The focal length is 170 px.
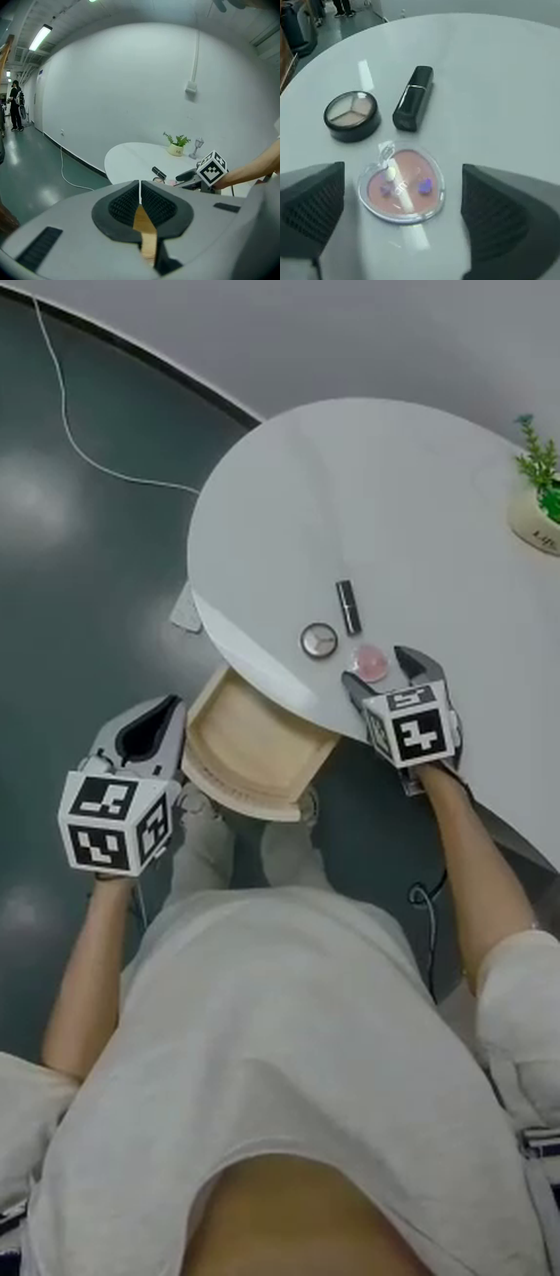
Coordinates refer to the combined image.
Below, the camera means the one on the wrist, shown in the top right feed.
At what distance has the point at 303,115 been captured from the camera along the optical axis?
160 mm

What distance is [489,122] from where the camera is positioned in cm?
15.2

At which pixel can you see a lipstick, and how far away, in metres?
(415, 96), 0.145 metres

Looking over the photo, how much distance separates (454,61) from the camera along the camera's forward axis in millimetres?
213

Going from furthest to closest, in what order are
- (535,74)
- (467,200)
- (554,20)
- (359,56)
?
(554,20), (359,56), (535,74), (467,200)

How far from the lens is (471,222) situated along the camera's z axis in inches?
3.63

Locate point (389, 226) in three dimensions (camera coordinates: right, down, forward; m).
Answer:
(-0.018, 0.054, 0.109)

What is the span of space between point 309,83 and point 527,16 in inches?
23.82

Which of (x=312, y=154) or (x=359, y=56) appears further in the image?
(x=359, y=56)

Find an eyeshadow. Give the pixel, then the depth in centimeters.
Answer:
[351, 113], 13.6 centimeters

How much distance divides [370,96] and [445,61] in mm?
123

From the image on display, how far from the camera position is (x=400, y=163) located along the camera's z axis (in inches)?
5.22

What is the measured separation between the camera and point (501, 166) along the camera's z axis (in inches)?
5.05

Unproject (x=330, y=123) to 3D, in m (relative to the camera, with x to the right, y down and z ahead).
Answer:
(-0.074, -0.010, 0.133)

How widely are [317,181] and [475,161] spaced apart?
0.344 feet

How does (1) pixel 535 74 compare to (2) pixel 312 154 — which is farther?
(1) pixel 535 74

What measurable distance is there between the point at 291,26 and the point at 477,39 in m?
2.343

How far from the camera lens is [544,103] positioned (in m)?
0.161

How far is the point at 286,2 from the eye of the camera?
1257 mm

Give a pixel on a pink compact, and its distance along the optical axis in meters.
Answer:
(401, 185), 0.123 meters
